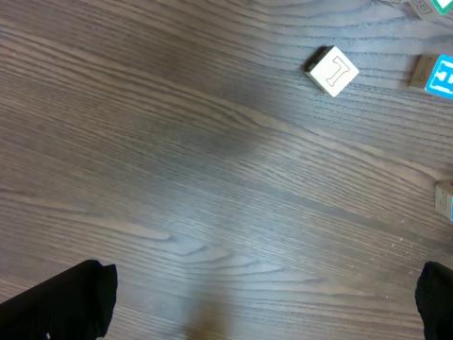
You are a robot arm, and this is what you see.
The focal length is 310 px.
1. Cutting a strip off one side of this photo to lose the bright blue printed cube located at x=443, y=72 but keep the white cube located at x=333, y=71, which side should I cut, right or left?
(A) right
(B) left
A
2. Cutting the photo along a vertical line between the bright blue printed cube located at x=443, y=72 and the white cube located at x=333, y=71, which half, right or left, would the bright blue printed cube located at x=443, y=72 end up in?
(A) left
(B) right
B
